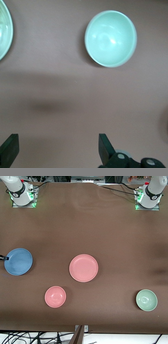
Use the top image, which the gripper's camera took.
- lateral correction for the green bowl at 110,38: right: 13.1 cm
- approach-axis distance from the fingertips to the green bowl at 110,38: 23.2 cm
